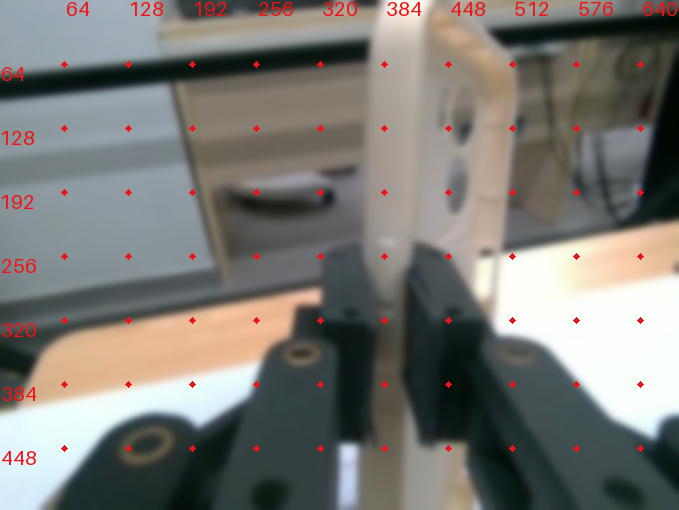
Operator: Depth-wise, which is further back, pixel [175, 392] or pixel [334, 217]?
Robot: pixel [334, 217]
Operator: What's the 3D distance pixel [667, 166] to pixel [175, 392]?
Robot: approximately 151.0 cm
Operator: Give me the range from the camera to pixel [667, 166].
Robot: approximately 132.2 cm
